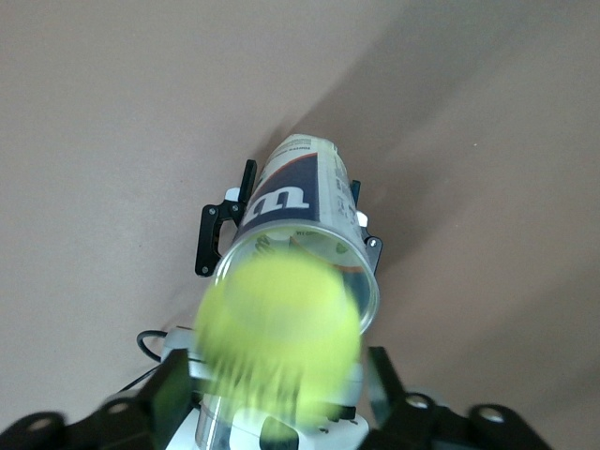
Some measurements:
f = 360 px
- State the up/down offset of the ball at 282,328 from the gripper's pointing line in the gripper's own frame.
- 2.3 cm up relative to the gripper axis.
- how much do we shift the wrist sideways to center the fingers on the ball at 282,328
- Something like 0.3 cm right.
